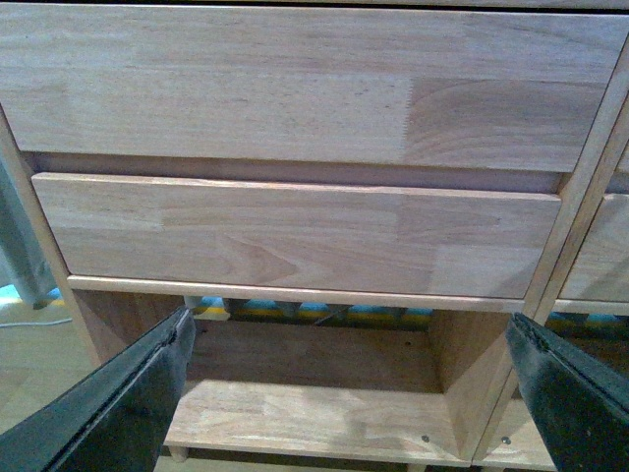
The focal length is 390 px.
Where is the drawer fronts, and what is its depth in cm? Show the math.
Location: (296, 237)
Edges: (50, 226), (543, 247)
Apparent size = √((543 − 50)² + (247 − 226)²) = 493 px
Real size ≈ 54.1 cm
Distance from the camera = focal length × real size / apparent size = 390 × 54.1 / 493 = 42.8 cm
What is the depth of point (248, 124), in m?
0.359
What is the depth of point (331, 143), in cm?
36.4
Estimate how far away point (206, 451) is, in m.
0.738
